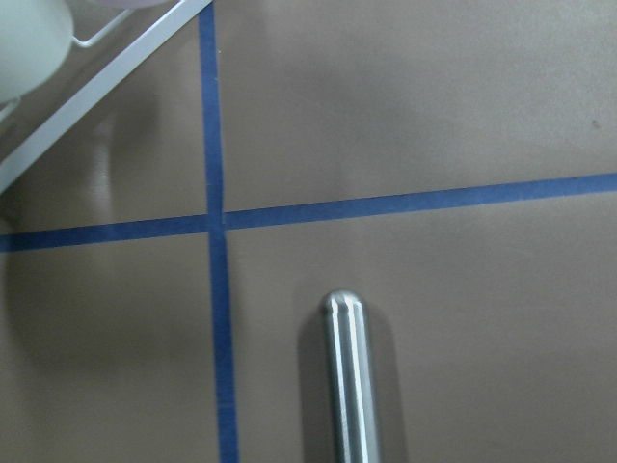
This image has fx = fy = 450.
> depth of the surface at (591,76)
I need it in centimetres. Answer in a sentence.
In camera coordinates, the surface at (591,76) has a depth of 24 cm.
> Give the 3D distance separating the surface at (169,384) and the surface at (608,427). I need it in centimetres. Answer in a sentence.
Between the surface at (169,384) and the surface at (608,427), the distance is 21 cm.
> Distance, the surface at (345,204) to the surface at (591,76)? I need it in centimetres. Answer in a sentence.
The segment joining the surface at (345,204) and the surface at (591,76) has a length of 15 cm.
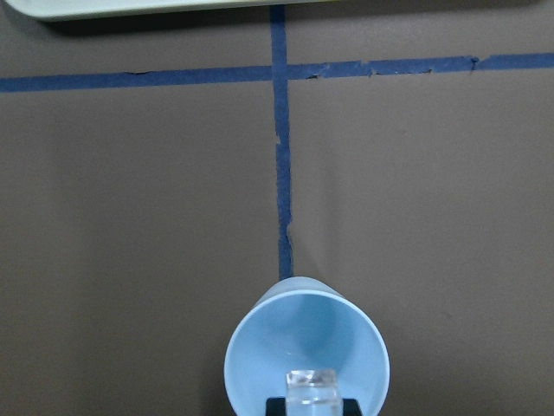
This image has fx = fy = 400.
> depth of the surface at (410,286)
I need it in centimetres. Answer in a sentence.
In camera coordinates, the surface at (410,286) has a depth of 26 cm.
> Give the 3D distance separating the surface at (295,233) and the surface at (98,91). I need it in centimetres. Answer in a sentence.
Between the surface at (295,233) and the surface at (98,91), the distance is 16 cm.
> Distance, the surface at (252,265) to the surface at (410,286)? I need it in centimetres. Answer in a sentence.
The segment joining the surface at (252,265) and the surface at (410,286) has a length of 11 cm.
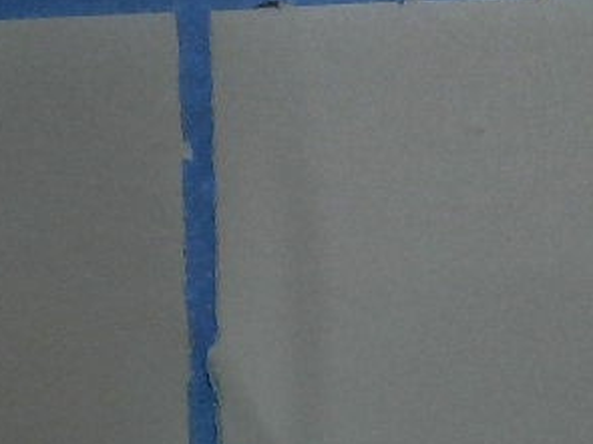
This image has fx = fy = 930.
> depth of the surface at (302,201)
I need it in centimetres. Answer in a sentence.
In camera coordinates, the surface at (302,201) has a depth of 27 cm.
> Give the 3D distance separating the surface at (43,21) and the surface at (302,201). I need it in centimetres. Answer in a sentence.
Between the surface at (43,21) and the surface at (302,201), the distance is 9 cm.
> Distance, the surface at (421,268) to the surface at (527,135)? I need it in centimetres. Answer in a sentence.
The segment joining the surface at (421,268) and the surface at (527,135) has a length of 5 cm.
